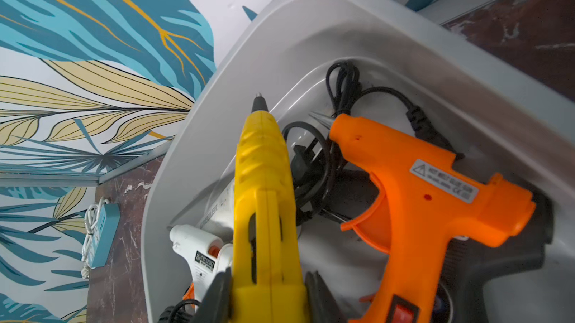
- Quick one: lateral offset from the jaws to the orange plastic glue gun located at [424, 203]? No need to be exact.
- 8 centimetres to the right
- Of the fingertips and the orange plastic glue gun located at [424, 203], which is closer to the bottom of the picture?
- the fingertips
